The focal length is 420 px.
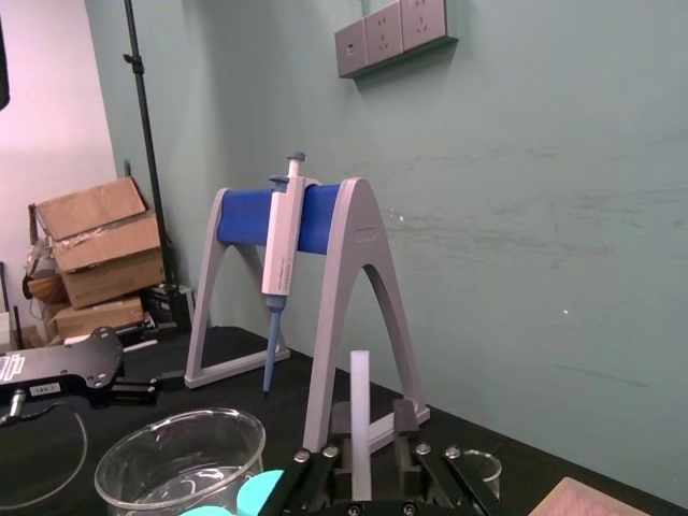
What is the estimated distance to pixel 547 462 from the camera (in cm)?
39.0

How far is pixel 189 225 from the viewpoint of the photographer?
1.647 metres

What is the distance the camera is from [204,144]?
4.681 feet

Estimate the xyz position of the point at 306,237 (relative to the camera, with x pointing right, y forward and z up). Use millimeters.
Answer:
(-42, 427, 28)

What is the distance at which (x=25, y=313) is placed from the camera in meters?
2.154

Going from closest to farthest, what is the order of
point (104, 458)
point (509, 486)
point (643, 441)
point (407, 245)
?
point (104, 458) < point (509, 486) < point (643, 441) < point (407, 245)

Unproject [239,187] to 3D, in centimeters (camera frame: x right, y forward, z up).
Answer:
(-33.6, 130.5, 23.9)

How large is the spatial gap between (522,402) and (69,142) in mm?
2499

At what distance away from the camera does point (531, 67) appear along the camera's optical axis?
60.2 cm

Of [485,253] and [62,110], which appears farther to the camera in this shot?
[62,110]

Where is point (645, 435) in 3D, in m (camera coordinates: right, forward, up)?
(0.408, 0.575, -0.235)

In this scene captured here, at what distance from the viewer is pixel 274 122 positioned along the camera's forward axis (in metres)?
1.098

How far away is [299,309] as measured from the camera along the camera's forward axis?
3.790 ft

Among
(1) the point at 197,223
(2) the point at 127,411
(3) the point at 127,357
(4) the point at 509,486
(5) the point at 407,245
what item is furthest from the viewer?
(1) the point at 197,223

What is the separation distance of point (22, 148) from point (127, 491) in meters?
2.502

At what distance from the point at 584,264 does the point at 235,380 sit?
20.60 inches

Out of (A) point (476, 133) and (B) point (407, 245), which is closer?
(A) point (476, 133)

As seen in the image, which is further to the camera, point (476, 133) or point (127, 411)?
point (476, 133)

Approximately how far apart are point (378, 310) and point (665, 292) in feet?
1.683

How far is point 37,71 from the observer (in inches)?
83.03

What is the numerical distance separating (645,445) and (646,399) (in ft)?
0.224

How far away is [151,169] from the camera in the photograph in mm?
1095

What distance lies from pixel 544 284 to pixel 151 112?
171.3cm
